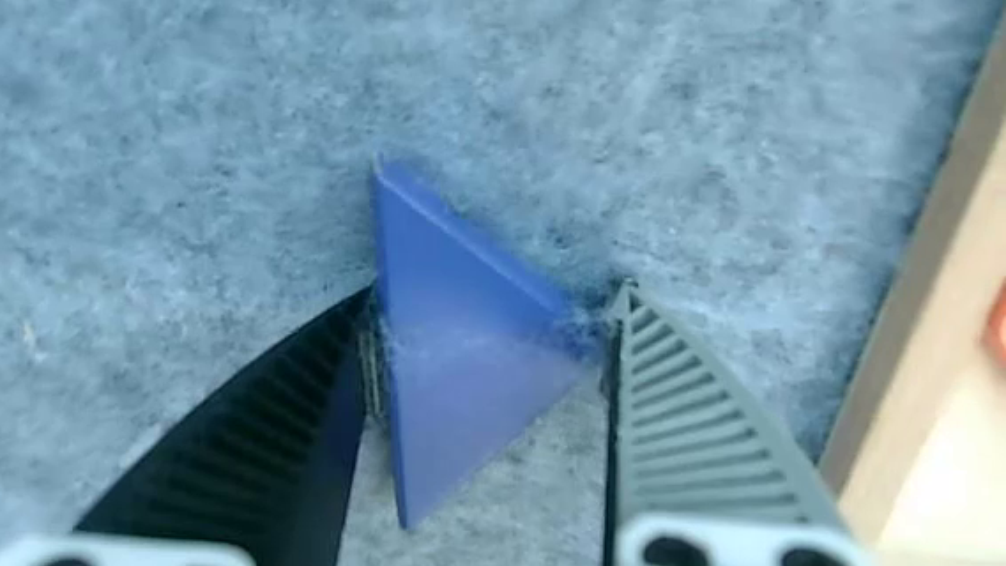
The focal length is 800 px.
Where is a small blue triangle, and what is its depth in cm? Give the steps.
Pixel: (485, 349)
Opposite edges: (385, 344), (580, 328)
Apparent size = sqrt((580 - 385)**2 + (344 - 328)**2) = 196 px
Real size ~ 2.8 cm
Depth = focal length * real size / apparent size = 800 * 2.8 / 196 = 11.4 cm
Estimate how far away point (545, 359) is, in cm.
11.7
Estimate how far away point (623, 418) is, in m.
0.10
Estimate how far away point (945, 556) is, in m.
0.14
